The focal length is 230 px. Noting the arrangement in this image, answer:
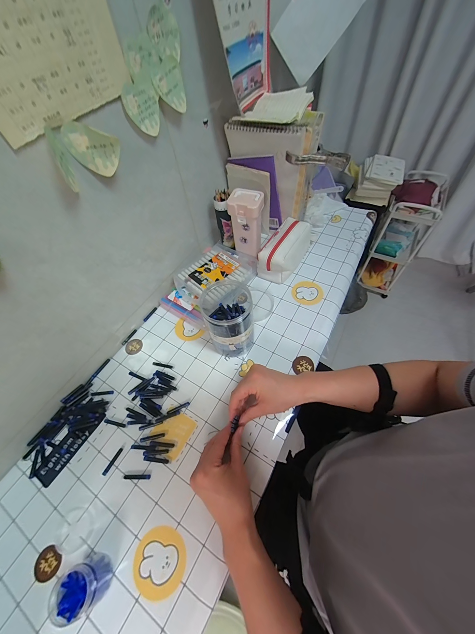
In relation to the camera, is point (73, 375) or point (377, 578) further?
point (73, 375)

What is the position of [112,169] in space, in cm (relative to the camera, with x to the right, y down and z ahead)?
(-19.6, -23.3, 36.1)

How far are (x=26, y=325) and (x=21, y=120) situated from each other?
275 mm

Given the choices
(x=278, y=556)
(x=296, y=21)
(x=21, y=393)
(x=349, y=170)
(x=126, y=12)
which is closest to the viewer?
(x=126, y=12)

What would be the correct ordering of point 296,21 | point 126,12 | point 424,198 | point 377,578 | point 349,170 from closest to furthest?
point 377,578
point 126,12
point 296,21
point 424,198
point 349,170

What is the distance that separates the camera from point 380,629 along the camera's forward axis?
8.10 inches

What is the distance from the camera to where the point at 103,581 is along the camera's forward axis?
32.9 cm

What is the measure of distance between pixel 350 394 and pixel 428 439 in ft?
0.389

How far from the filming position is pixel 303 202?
26.58 inches

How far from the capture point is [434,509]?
0.227m

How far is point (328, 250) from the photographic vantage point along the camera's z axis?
0.704 meters

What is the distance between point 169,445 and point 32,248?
39.1 centimetres

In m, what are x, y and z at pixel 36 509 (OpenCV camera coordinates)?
(-0.344, 0.328, 0.391)

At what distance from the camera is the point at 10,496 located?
405 millimetres

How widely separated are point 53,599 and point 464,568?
46.2 centimetres

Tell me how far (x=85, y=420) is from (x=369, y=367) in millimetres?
565

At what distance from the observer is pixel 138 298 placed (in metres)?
0.569

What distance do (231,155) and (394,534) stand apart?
791 millimetres

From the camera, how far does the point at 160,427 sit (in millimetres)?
445

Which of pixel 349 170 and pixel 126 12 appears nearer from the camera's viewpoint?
pixel 126 12

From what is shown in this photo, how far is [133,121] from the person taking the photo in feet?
1.232

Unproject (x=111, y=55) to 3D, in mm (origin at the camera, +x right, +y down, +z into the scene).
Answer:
(-174, -362, 317)

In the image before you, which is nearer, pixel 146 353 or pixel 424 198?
pixel 146 353
